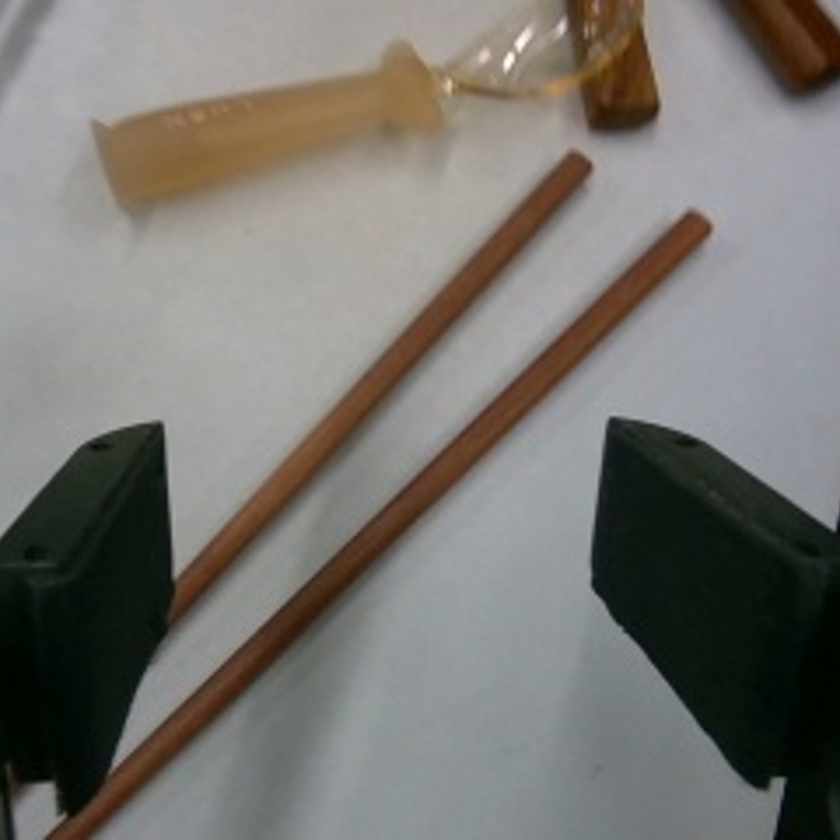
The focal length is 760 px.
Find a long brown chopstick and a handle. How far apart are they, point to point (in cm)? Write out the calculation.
Long brown chopstick: at (260, 652), depth: about 15.5 cm
Handle: at (187, 145), depth: about 18.3 cm
Gap across the image: about 11.5 cm
Depth gap = 18.3 - 15.5 = 2.8 cm
Straight-line distance = sqrt(gap across the image^2 + depth gap^2) = sqrt(11.5^2 + 2.8^2) = 11.8 cm
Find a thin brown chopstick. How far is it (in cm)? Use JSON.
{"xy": [558, 183], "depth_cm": 17.9}
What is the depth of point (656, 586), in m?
0.087
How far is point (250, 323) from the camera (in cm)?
17.5
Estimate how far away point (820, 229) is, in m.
0.179
